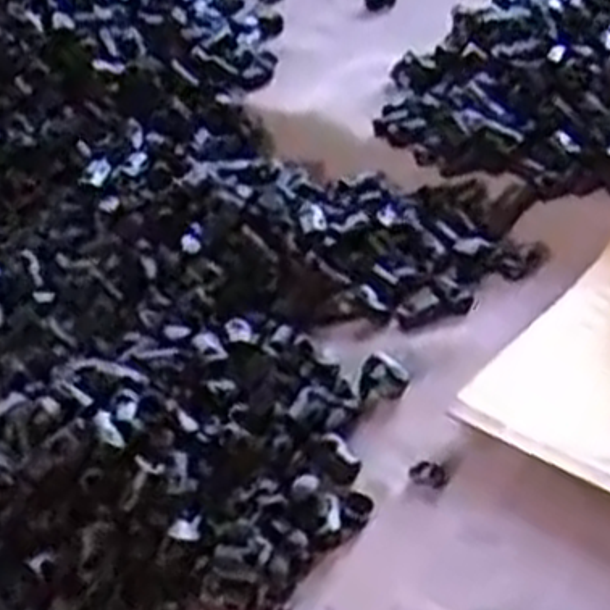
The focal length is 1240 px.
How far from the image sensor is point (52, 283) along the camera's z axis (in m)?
0.565

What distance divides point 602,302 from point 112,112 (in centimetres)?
28.3

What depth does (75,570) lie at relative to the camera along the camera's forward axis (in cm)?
44.7

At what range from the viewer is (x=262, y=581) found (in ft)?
1.496

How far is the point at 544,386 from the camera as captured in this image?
504 mm

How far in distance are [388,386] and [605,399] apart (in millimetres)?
94

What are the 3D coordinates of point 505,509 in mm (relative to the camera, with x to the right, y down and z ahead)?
(77, 78, 472)

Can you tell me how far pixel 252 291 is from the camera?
58.2 cm

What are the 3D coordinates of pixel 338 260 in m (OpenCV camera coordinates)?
(0.016, -0.021, 0.591)

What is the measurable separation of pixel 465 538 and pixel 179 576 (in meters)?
0.106

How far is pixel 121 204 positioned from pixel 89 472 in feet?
0.591

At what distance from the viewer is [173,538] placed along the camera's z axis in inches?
17.91

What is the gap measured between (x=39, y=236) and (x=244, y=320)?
11.3 centimetres

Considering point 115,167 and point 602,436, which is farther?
point 115,167

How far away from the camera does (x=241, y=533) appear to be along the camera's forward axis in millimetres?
463

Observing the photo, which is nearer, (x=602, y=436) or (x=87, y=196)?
(x=602, y=436)

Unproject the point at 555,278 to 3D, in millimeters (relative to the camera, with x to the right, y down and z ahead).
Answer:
(119, -13, 583)

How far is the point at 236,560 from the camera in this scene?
45.6cm

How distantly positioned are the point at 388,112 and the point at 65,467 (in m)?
0.299

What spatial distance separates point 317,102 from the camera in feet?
2.267
